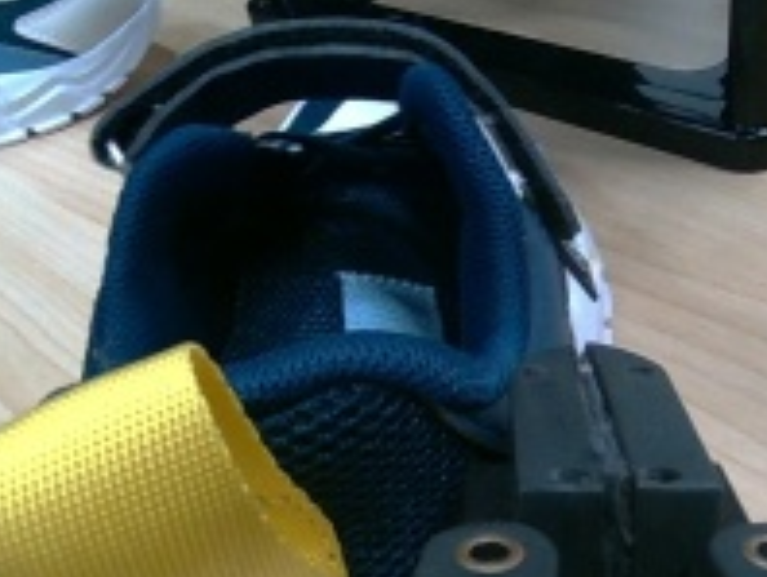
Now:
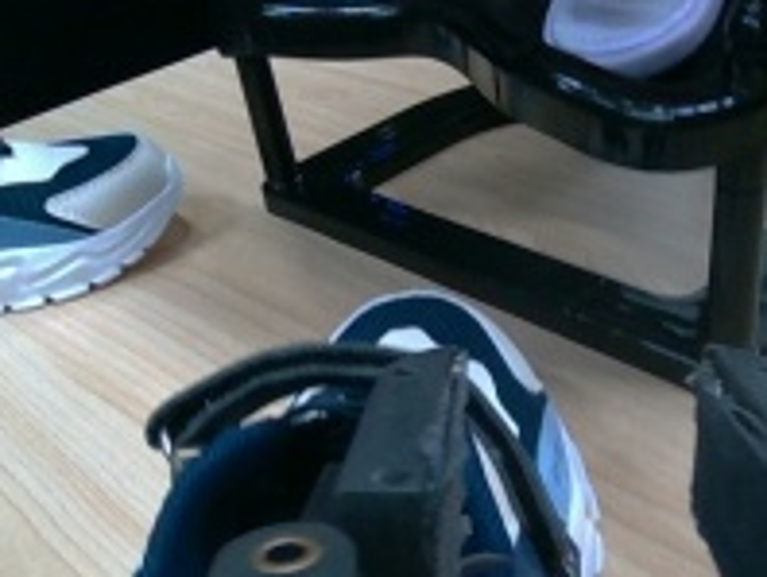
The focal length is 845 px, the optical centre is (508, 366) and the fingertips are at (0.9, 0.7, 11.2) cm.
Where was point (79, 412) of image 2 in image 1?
[68, 233]
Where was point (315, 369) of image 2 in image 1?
[272, 55]
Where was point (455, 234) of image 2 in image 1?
[453, 32]
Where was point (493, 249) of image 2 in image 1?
[495, 43]
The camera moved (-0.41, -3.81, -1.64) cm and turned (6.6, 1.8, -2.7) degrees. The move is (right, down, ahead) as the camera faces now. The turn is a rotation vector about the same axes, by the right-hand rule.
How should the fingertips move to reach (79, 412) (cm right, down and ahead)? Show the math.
In image 1: (68, 233)
Lens distortion: small
With the camera's turn undone = (68, 233) rotated by (-6.6, -1.8, 2.7) degrees = (44, 309)
Disparity in y = 309 - 412 = -103 px
Pixels from centre = 309 - 366 = -57 px
Depth = (focal length * move down - pixels from centre * move ahead) / disparity = (845 * (-3.81) - (-57) * (-1.64)) / (-103) = (-3219.45 - 93.48) / (-103) = -3312.93 / (-103) = 32.2 cm
Right of the camera = (x - centre x) * depth / focal length = (79 - 508) * 32.2 / 845 = -16.3 cm
Down from the camera = (y - centre y) * depth / focal length = (412 - 366) * 32.2 / 845 = 1.8 cm
From the fingertips = (right, down, depth) - fingertips = (-16.3, 1.8, 32.2) - (0.9, 0.7, 11.2) = (-17.2, 1.1, 21.0) cm
If I closed now, would that point be between the fingertips? no
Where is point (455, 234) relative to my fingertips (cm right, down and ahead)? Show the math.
In image 1: (453, 32)
Lens distortion: small
With the camera's turn undone = (453, 32) rotated by (-6.6, -1.8, 2.7) degrees = (442, 137)
Disparity in y = 137 - 234 = -97 px
Pixels from centre = 137 - 366 = -229 px
Depth = (focal length * move down - pixels from centre * move ahead) / disparity = (845 * (-3.81) - (-229) * (-1.64)) / (-97) = (-3219.45 - 375.56) / (-97) = -3595.01 / (-97) = 37.1 cm
Right of the camera = (x - centre x) * depth / focal length = (455 - 508) * 37.1 / 845 = -2.3 cm
Down from the camera = (y - centre y) * depth / focal length = (234 - 366) * 37.1 / 845 = -5.8 cm
From the fingertips = (right, down, depth) - fingertips = (-2.3, -5.8, 37.1) - (0.9, 0.7, 11.2) = (-3.2, -6.5, 25.9) cm
If I closed now, would that point be between the fingertips? no
